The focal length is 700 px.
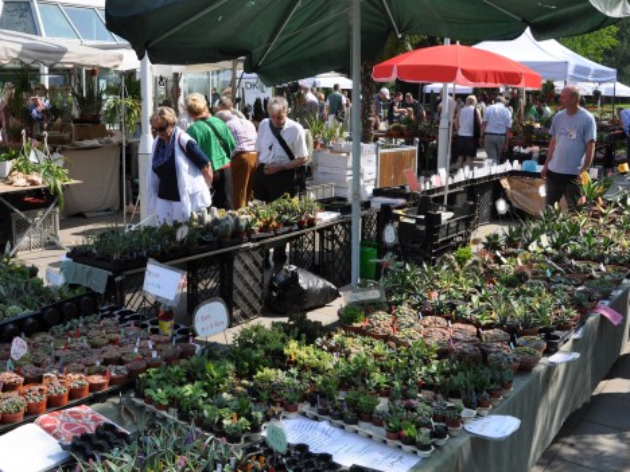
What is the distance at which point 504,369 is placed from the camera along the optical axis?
3.37m

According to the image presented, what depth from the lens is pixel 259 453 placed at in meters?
2.62

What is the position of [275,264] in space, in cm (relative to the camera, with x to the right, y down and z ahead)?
(-37, 26, 649)

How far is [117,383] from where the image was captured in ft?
10.8

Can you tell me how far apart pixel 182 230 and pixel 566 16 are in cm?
309

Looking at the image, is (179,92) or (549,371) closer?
(549,371)

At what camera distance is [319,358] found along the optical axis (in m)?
3.52

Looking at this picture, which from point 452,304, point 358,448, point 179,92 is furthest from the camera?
point 179,92

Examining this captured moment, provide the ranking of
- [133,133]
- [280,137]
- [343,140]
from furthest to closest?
[133,133]
[343,140]
[280,137]

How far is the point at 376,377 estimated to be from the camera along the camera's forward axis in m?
3.28

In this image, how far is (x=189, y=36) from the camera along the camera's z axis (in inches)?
188

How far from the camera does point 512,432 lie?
2858mm

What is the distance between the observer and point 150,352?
357cm

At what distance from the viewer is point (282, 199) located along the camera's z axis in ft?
20.6

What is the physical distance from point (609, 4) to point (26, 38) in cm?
796

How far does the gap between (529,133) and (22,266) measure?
11925mm

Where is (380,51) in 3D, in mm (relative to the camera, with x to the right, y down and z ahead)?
(587, -1659, 6219)

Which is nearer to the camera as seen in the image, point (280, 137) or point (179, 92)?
point (280, 137)

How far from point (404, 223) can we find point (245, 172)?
228cm

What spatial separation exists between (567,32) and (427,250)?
2452 millimetres

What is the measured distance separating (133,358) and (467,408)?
1.62 metres

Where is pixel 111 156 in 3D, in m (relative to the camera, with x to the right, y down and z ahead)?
(-3.02, -1.18, 10.23)

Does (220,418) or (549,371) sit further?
(549,371)
